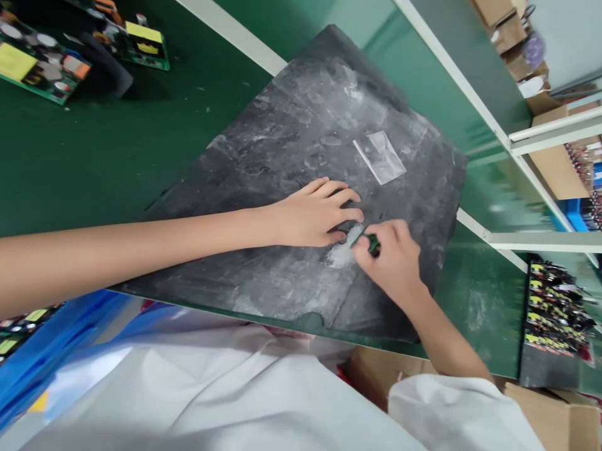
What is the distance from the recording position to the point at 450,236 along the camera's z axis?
38.2 centimetres

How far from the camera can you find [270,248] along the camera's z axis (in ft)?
0.779

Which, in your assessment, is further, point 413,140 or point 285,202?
point 413,140

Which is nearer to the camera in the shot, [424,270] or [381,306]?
[381,306]

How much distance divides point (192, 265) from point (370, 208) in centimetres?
24.6

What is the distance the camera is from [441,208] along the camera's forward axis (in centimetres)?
37.4

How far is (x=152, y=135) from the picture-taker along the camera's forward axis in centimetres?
20.9

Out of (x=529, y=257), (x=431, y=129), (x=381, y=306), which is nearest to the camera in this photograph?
(x=381, y=306)

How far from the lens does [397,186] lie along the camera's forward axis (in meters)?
0.331

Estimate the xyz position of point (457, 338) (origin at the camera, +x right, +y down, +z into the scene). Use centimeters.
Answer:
(20.4, 19.7, 24.6)

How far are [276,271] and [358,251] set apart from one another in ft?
0.325

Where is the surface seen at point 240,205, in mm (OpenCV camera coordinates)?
(-65, -29, 231)

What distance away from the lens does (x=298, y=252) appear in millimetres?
250

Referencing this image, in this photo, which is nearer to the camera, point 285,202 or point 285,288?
point 285,202

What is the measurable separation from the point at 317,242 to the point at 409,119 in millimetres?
381

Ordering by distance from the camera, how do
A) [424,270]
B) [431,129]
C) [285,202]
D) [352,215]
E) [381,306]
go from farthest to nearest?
[431,129], [424,270], [381,306], [352,215], [285,202]

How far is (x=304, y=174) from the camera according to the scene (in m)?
0.263

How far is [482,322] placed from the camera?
1.366 ft

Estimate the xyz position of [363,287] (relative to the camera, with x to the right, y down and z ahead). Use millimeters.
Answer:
(88, 117, 280)

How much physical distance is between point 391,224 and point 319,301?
0.153 metres

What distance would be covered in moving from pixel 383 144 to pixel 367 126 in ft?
0.145

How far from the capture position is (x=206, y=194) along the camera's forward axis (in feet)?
0.715

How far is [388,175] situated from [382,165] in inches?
0.94
